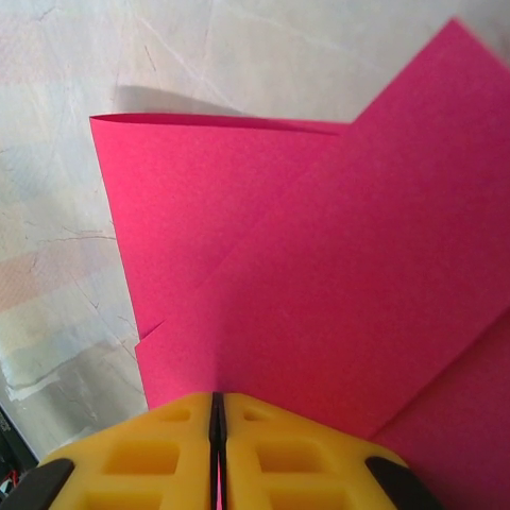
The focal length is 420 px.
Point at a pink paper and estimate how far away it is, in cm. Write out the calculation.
Position in the image: (401, 247)
Opposite edges: (285, 194), (455, 359)
Size in pixels = √((455 - 285)² + (359 - 194)²) = 237 px
Actual size ≈ 3.0 cm
Distance from the camera = focal length · actual size / size in pixels = 420 · 3.0 / 237 = 5.3 cm
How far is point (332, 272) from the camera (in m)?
0.059
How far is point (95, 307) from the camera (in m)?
0.133
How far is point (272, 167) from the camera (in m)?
0.061
